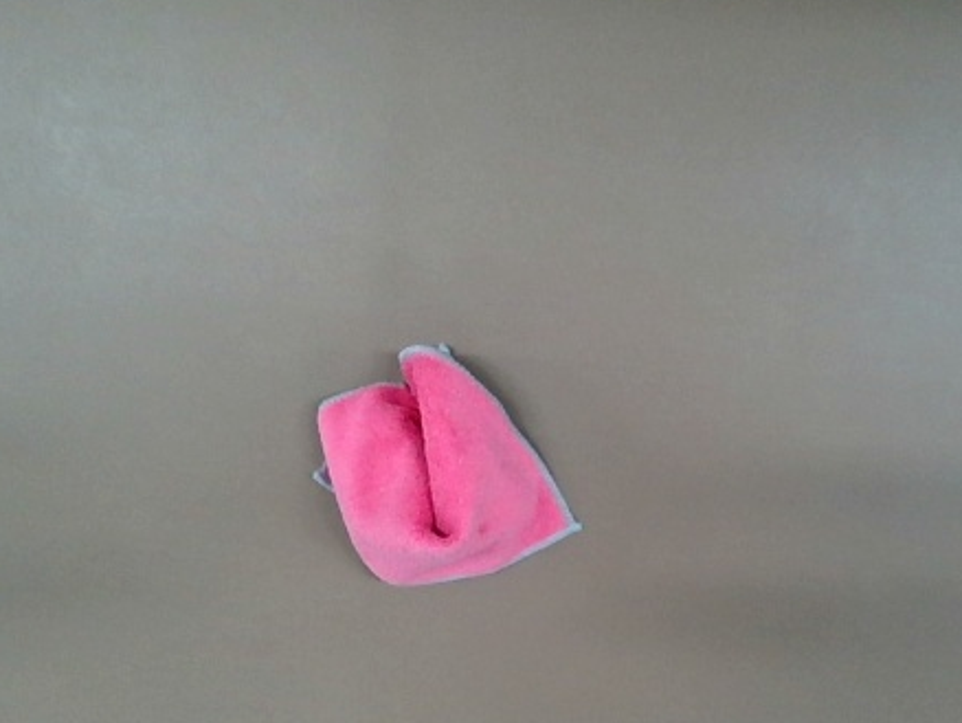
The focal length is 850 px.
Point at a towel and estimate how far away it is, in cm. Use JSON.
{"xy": [438, 473], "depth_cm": 49.5}
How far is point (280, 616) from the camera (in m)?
0.577
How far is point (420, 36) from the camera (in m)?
0.502
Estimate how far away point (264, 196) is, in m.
0.520
